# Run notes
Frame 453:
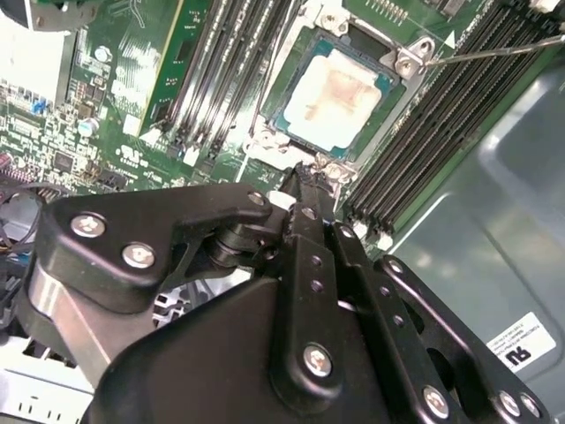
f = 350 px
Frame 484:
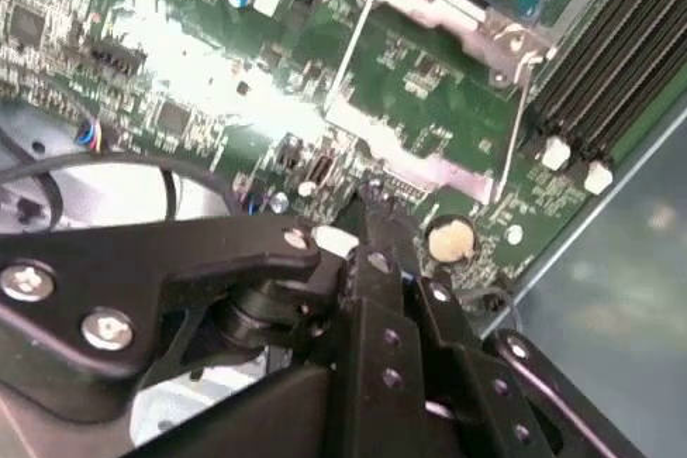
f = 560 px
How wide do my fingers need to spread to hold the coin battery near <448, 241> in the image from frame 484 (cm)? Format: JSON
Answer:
{"result_cm": 2.1}
